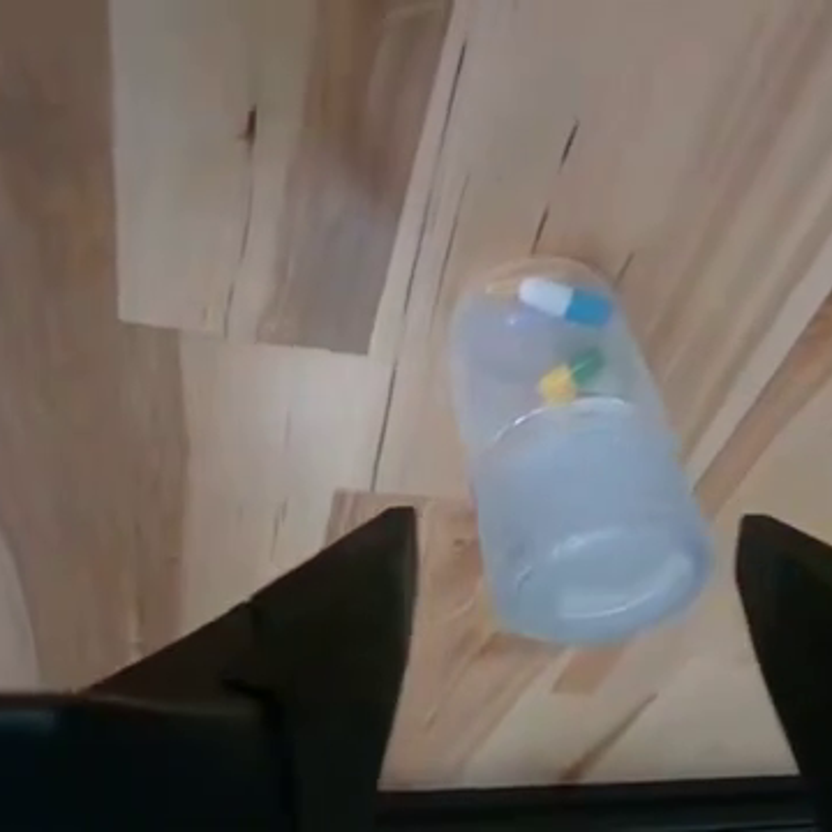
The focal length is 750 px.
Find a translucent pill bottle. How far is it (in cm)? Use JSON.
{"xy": [574, 465], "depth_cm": 11.0}
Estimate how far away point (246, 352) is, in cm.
14.2
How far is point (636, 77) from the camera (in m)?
0.118
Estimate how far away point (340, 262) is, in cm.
13.2
